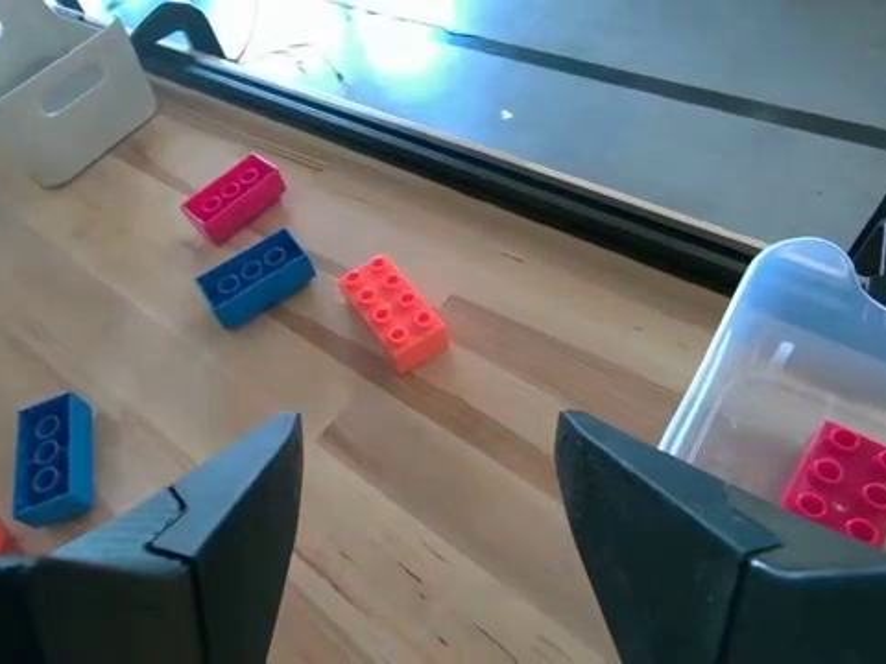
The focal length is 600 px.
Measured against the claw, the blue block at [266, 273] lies left.
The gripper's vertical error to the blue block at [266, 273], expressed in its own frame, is 39 millimeters down.
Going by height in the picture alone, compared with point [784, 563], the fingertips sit higher.
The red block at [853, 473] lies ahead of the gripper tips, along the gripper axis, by 97 millimeters.
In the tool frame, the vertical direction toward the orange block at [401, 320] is down.
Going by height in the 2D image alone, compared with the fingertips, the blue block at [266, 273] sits higher.
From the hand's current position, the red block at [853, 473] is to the right.
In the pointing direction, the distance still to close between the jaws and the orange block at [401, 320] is 203 millimeters.
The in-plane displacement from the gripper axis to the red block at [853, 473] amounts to 170 millimeters right and 74 millimeters down.
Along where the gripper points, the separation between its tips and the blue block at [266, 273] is 257 millimeters.
